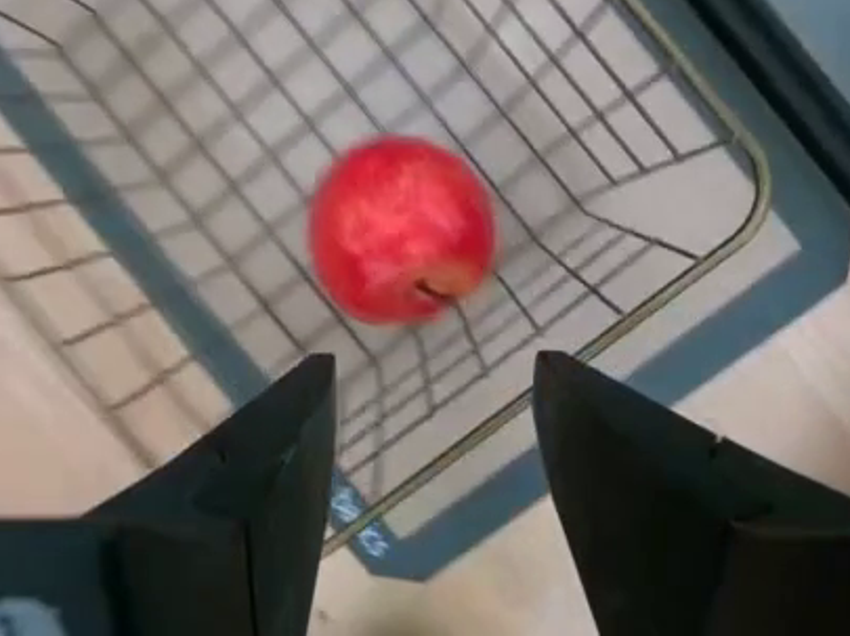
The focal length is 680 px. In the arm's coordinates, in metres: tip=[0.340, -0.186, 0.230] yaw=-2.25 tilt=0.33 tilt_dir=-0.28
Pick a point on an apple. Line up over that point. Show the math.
Apple: pixel (404, 229)
Going straight down, the gripper lands at: (450, 287)
Gap right in the picture ≈ -0.019 m
Gap up in the picture ≈ 0.023 m
Picture right, in the arm's axes = (cos(yaw), sin(yaw)) = (cos(-2.25), sin(-2.25)) = (-0.628, -0.778)
Picture up, in the arm's axes = (-sin(yaw), cos(yaw)) = (0.778, -0.628)
Move = gap right × picture right + gap up × picture up = -0.019 × (-0.628, -0.778) + 0.023 × (0.778, -0.628) = (0.030, 0.000) m
Goal = tip + move = (0.340, -0.186) + (0.030, 0.000) = (0.370, -0.186) m
Distance to move = √(0.030² + 0.000²) = 0.030 m
Already lined up (within 0.02 m)? 0.030 ≥ 0.02, so no
